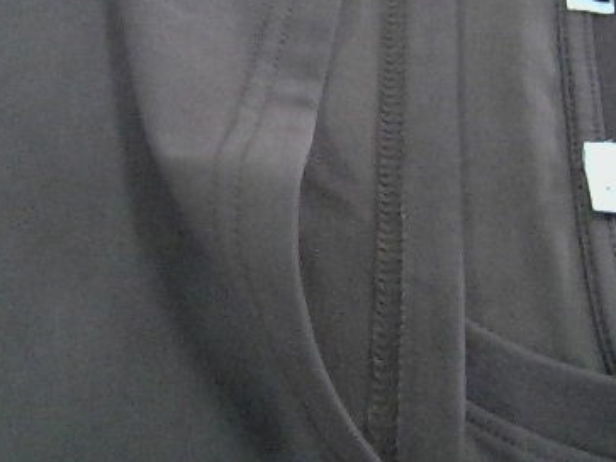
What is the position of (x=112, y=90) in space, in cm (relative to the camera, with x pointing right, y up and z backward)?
(-5.9, 4.2, -23.6)

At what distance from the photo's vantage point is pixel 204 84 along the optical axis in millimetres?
228

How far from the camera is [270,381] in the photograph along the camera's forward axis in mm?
205

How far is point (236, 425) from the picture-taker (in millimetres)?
206

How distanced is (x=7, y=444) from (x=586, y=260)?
157mm

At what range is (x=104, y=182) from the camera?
0.751 ft

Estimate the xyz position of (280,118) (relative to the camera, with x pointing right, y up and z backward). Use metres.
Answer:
(-0.008, 0.032, -0.222)

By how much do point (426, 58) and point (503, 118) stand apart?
0.03m

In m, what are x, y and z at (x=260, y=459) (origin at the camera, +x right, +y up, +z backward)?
(-0.012, -0.057, -0.203)

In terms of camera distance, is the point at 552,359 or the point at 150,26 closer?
the point at 552,359

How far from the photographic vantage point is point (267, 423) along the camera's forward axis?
0.20m

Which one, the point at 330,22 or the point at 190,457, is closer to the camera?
the point at 190,457

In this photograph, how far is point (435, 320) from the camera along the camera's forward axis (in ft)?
0.66

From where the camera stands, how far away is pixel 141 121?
0.23 m

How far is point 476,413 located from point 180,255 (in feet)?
0.29

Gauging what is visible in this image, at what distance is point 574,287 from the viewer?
0.677ft

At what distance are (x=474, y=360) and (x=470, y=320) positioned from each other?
0.01 metres

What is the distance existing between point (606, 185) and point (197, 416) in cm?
12.6

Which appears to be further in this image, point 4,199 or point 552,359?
point 4,199

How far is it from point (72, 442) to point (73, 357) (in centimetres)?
2.1

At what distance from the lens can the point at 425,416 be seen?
0.642 ft
